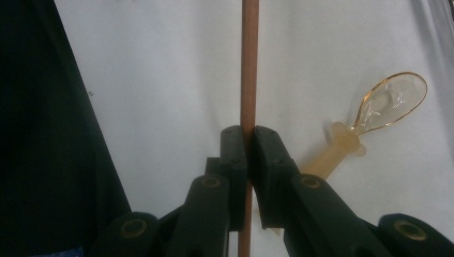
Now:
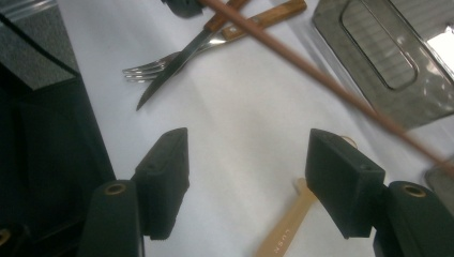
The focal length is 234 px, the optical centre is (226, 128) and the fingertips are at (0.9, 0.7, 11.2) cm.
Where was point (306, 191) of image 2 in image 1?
[342, 138]
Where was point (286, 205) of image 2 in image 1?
[311, 152]
